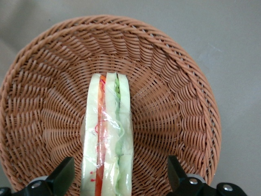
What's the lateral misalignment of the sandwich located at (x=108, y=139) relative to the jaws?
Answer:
left: 1 cm
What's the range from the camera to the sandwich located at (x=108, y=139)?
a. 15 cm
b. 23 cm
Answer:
a
